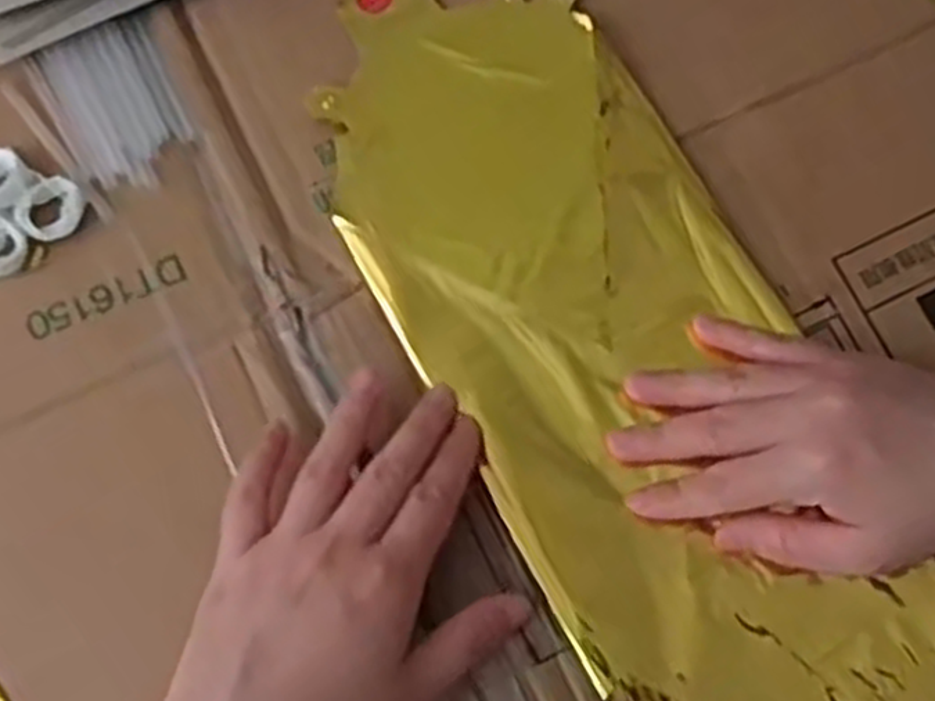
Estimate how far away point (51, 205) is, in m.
0.41
